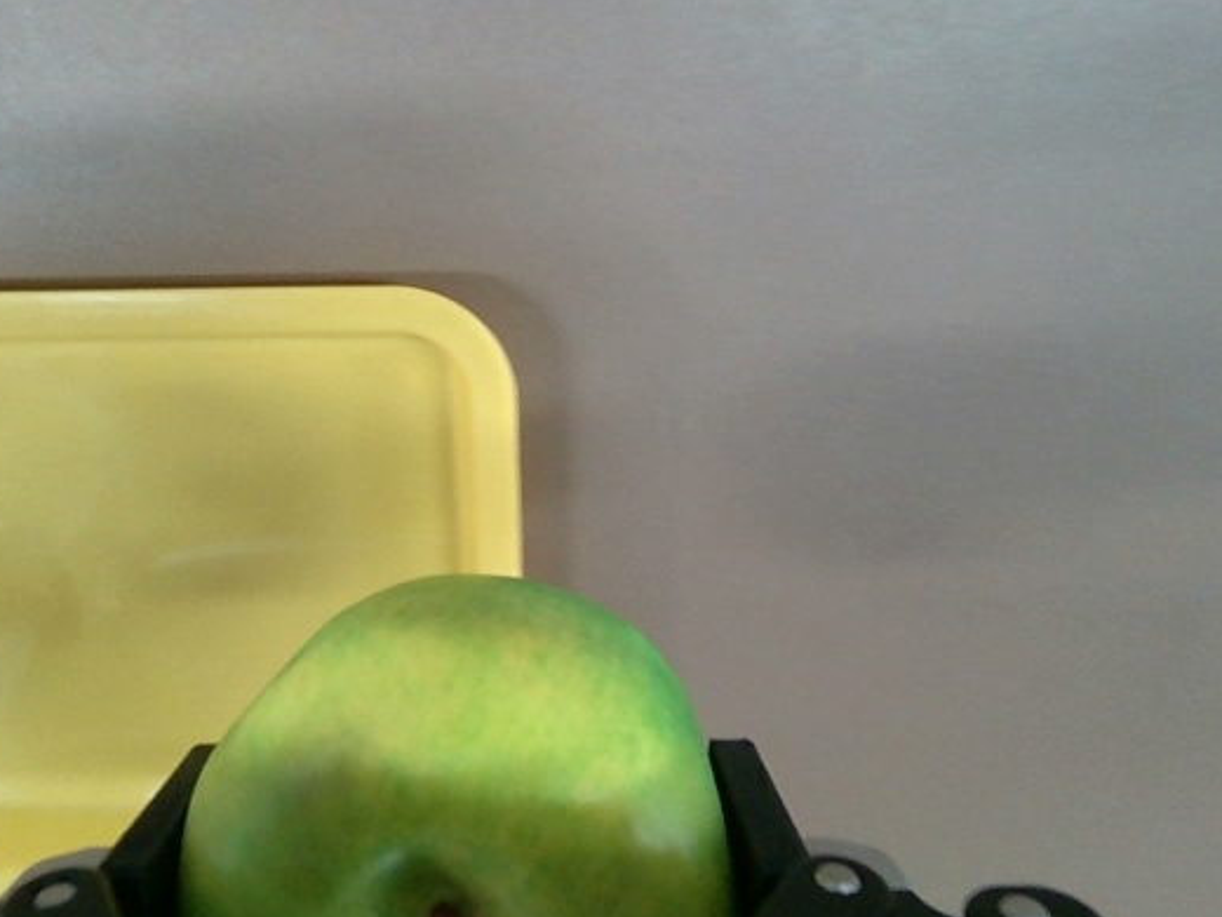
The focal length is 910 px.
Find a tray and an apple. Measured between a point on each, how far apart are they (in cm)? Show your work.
Tray: at (92, 504), depth ≈ 34.0 cm
Apple: at (464, 802), depth ≈ 11.4 cm
Difference in the image plane ≈ 15.8 cm
Depth difference = 34.0 − 11.4 = 22.6 cm
Distance = √(difference in the image plane² + depth difference²) = √(15.8² + 22.6²) = 27.6 cm
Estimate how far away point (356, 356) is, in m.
0.311
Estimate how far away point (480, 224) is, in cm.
29.7
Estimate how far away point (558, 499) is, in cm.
33.4
